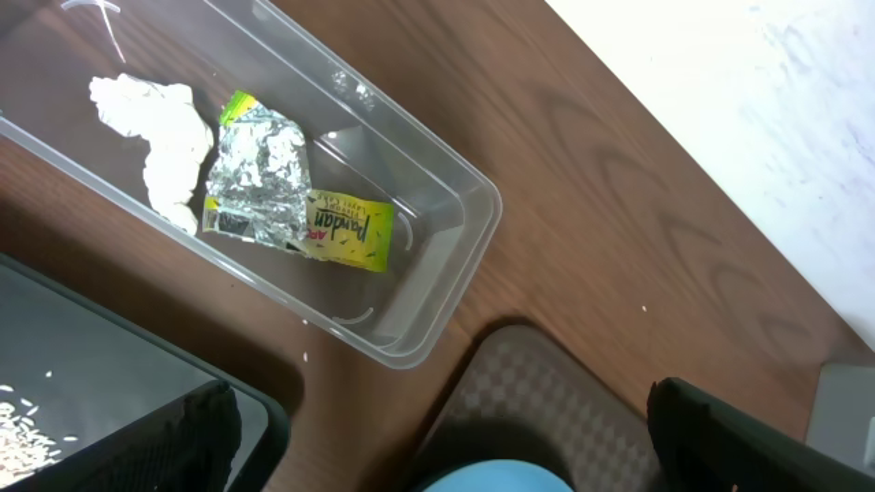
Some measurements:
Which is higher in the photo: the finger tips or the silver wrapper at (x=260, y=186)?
The silver wrapper at (x=260, y=186) is higher in the photo.

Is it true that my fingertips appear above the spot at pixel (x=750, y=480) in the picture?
Yes.

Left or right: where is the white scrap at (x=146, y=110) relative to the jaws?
Confirmed: left.

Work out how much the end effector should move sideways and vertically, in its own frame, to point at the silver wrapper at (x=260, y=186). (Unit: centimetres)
It's 11.9 cm to the left and 2.1 cm down in the gripper's frame.

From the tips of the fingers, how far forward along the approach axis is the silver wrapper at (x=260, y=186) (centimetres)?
Around 21.0 cm forward.

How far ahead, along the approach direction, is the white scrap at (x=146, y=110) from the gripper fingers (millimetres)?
204 mm more.

